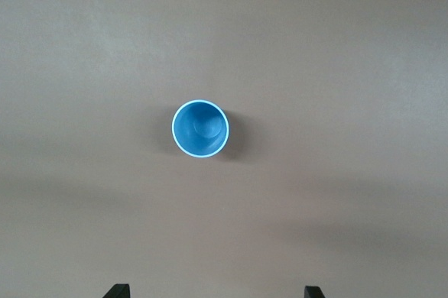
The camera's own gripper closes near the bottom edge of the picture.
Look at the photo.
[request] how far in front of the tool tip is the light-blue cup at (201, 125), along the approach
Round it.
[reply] About 0.35 m along the axis.
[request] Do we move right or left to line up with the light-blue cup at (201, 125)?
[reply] Confirmed: left.
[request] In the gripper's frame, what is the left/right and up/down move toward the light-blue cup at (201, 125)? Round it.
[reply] You'd move 0.05 m to the left and 0.12 m up.
